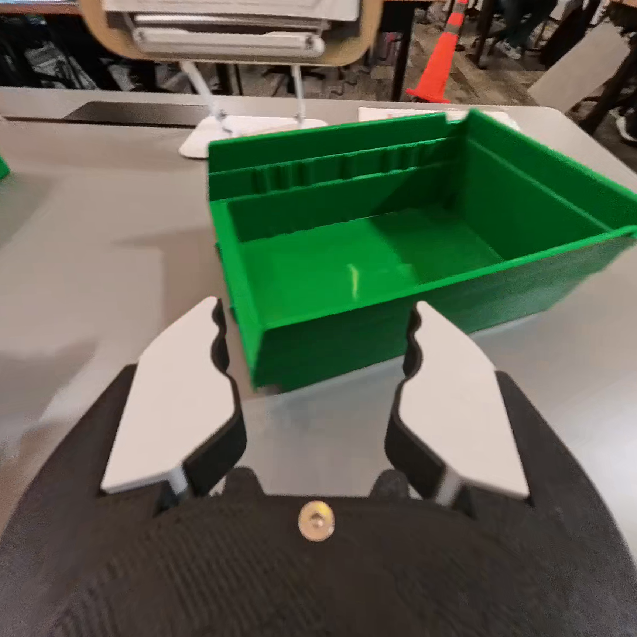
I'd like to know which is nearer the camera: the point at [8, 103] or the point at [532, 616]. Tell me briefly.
The nearer one is the point at [532, 616].
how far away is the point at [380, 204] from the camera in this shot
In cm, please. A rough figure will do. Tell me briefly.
Roughly 35 cm.
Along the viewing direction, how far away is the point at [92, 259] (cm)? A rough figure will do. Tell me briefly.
Estimated at 31 cm.
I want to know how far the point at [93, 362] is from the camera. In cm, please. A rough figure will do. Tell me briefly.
24 cm from the camera.
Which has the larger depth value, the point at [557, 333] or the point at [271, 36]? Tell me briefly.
Farther: the point at [271, 36]
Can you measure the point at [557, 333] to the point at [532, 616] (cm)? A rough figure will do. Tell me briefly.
About 29 cm, straight-line.
